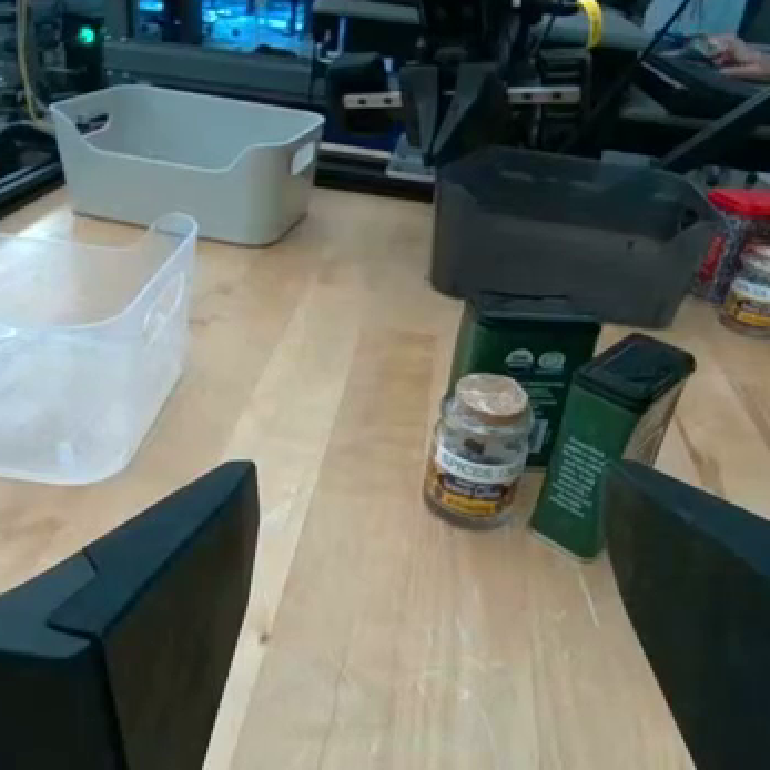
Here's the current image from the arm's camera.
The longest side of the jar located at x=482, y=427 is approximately 65 millimeters.
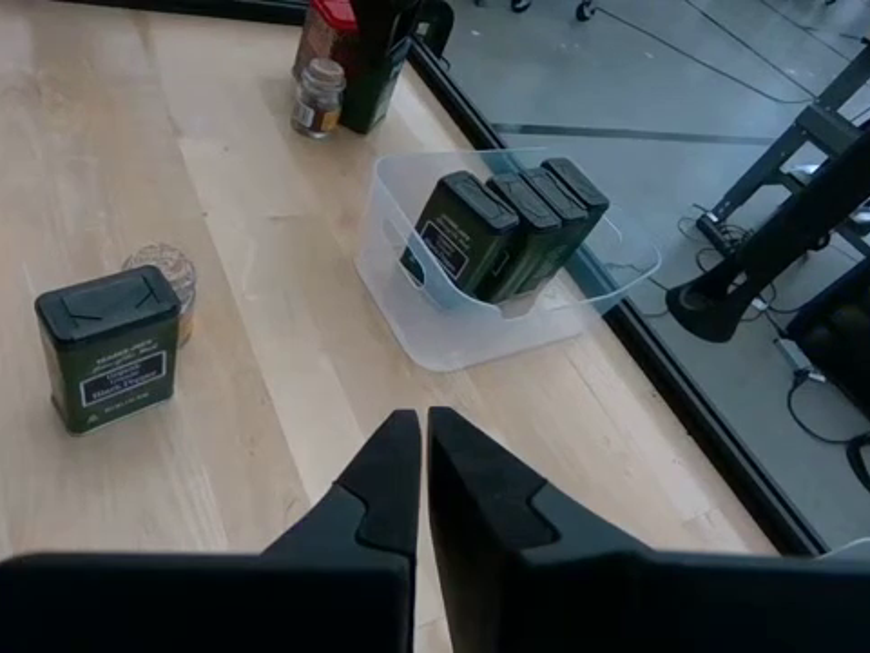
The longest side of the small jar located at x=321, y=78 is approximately 67 millimeters.
